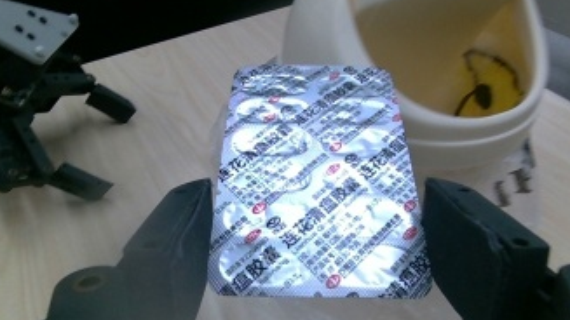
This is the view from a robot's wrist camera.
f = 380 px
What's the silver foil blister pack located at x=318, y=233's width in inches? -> Side to side, the width of the silver foil blister pack located at x=318, y=233 is about 2.1 in.
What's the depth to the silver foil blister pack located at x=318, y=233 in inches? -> The picture puts the silver foil blister pack located at x=318, y=233 at a depth of 3.7 in.
